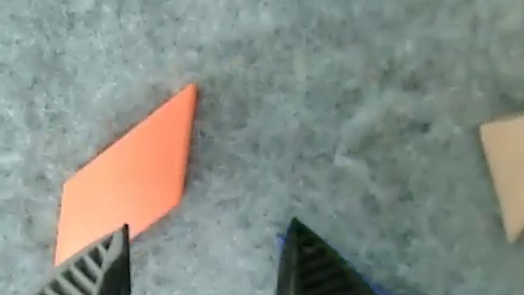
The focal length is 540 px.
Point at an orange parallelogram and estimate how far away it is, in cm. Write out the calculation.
Location: (131, 185)
Edge pixels: (105, 149), (159, 218)
Apparent span = √((159 − 105)² + (218 − 149)²) = 88 px
Physical span ≈ 2.6 cm
Distance from the camera = focal length × physical span / apparent span = 540 × 2.6 / 88 = 16.0 cm
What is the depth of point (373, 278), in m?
0.164
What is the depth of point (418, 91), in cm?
15.8
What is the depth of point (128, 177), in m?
0.160
